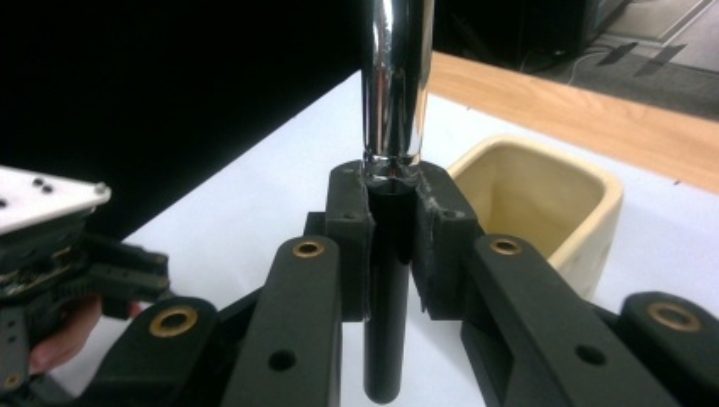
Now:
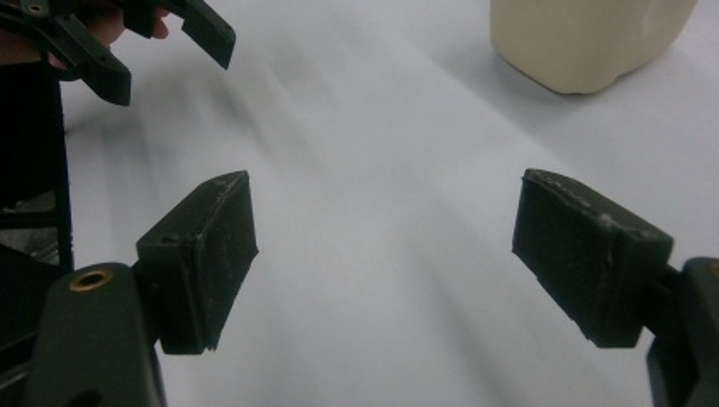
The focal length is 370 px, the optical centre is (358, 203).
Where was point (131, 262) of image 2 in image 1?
out of view
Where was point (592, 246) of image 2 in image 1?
on the gripper
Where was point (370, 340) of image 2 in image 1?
out of view
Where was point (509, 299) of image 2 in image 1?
out of view
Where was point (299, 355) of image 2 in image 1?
out of view
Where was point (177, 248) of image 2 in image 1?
on the gripper
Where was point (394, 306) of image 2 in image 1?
out of view
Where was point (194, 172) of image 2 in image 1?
out of view
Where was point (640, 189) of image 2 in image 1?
out of view
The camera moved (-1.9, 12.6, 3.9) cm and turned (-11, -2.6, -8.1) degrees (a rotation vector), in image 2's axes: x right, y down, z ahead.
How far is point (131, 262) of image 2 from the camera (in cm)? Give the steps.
Match in image 1: out of view, so can't triangulate
Estimated depth ≈ 23.3 cm
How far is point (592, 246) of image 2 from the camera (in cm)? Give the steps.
Match in image 1: it moves with the camera, so can't triangulate
Estimated depth ≈ 7.5 cm
